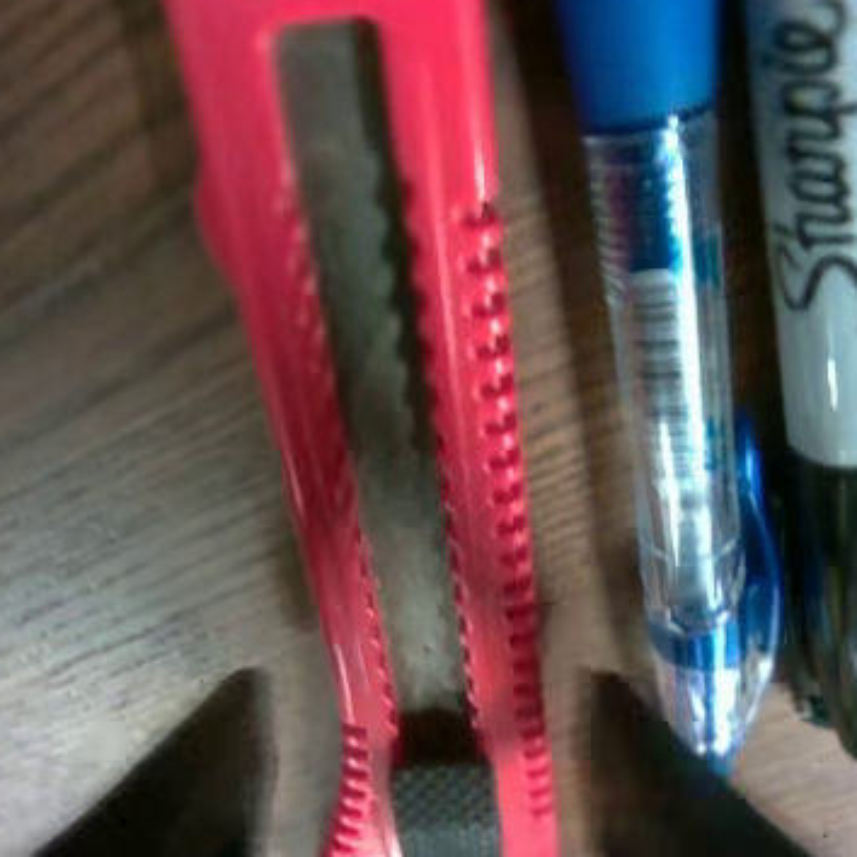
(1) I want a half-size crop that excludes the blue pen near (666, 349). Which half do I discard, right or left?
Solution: right
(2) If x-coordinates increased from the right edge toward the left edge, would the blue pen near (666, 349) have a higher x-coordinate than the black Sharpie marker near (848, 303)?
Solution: yes
